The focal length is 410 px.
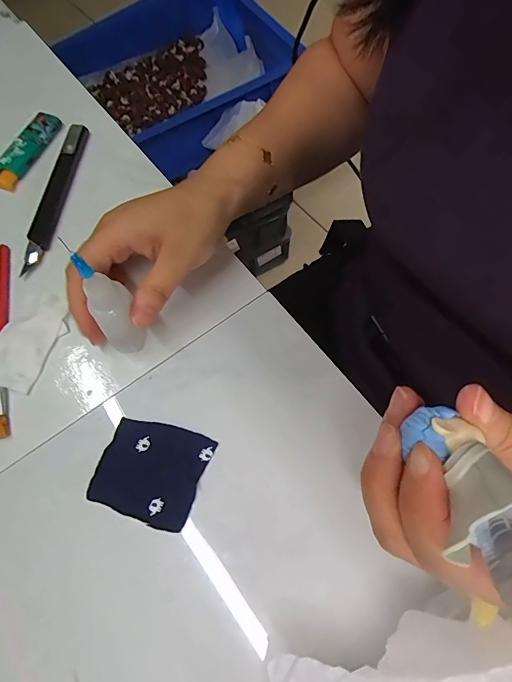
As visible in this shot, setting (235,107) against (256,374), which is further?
(235,107)

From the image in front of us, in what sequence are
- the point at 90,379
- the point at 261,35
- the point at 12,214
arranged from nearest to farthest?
the point at 90,379 → the point at 12,214 → the point at 261,35

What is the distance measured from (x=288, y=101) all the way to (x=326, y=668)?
349 mm

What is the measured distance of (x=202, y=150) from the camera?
84.0cm

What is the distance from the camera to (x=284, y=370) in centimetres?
27.7

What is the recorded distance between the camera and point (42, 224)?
310mm

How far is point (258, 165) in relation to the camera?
27.9 cm

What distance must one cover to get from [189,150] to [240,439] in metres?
0.720

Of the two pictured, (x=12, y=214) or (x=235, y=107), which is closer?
(x=12, y=214)

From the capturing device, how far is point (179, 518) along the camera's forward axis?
0.237 metres

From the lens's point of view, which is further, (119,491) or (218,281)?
(218,281)

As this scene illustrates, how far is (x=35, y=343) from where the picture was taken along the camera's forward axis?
275 millimetres

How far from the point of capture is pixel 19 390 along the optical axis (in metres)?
0.265

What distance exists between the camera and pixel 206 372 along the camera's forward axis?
27.4 cm

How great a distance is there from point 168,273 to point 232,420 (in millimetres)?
100

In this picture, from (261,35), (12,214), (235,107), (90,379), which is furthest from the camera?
(261,35)

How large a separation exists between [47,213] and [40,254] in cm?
3.6

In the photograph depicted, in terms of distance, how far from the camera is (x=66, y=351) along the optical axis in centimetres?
27.7

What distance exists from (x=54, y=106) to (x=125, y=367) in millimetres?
481

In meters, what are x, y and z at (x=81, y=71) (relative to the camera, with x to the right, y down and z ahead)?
(-0.393, -0.609, 0.931)

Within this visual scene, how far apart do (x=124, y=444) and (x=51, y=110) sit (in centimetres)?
54.5

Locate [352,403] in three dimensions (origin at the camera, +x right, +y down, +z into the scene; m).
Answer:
(0.063, 0.040, 0.268)

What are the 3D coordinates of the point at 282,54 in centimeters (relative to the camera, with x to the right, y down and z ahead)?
(5.6, -61.7, 88.7)
